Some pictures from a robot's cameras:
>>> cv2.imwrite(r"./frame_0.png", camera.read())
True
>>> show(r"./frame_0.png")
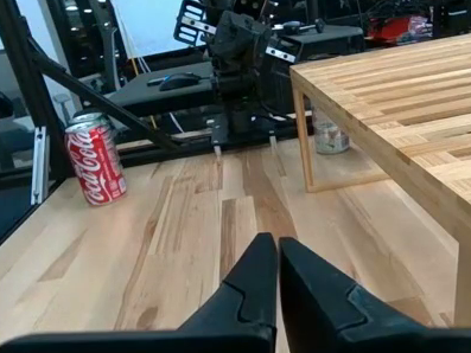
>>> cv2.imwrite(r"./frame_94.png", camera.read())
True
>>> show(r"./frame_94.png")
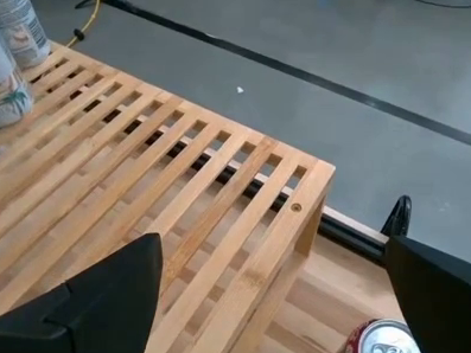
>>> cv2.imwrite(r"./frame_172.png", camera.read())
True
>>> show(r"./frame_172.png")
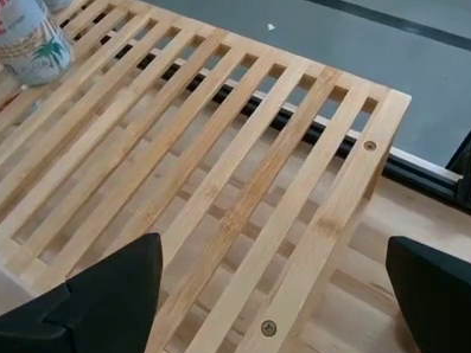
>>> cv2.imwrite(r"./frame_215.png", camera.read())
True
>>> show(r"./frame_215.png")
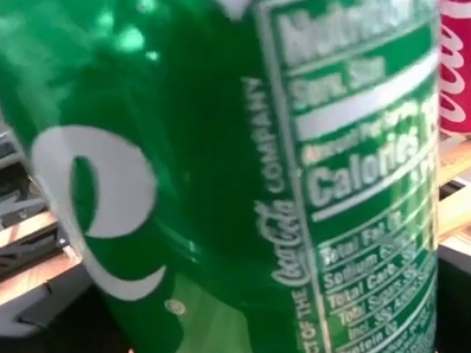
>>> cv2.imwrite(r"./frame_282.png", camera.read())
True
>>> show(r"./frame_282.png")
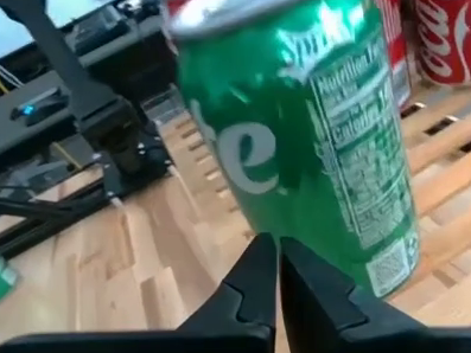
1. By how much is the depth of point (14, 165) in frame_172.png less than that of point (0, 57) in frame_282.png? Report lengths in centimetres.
248.8 cm
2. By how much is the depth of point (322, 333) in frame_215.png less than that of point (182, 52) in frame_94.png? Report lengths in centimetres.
211.9 cm
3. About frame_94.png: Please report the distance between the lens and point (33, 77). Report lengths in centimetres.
41.8 cm
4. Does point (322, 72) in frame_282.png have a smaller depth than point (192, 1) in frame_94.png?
yes
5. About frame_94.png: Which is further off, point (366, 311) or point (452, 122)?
point (452, 122)
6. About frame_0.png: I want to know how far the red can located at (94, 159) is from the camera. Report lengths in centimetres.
58.2 cm
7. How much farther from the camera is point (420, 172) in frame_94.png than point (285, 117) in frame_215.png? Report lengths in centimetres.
157.6 cm
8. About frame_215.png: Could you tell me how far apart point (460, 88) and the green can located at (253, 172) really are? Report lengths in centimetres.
16.3 cm
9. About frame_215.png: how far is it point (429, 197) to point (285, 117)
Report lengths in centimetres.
3.2 cm
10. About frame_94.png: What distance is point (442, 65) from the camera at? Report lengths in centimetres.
206.9 cm
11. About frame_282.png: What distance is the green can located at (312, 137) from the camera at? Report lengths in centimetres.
11.9 cm
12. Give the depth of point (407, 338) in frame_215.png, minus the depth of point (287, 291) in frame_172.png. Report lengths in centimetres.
-15.5 cm
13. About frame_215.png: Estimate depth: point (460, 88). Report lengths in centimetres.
17.2 cm
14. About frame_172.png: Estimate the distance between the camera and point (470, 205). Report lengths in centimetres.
38.9 cm
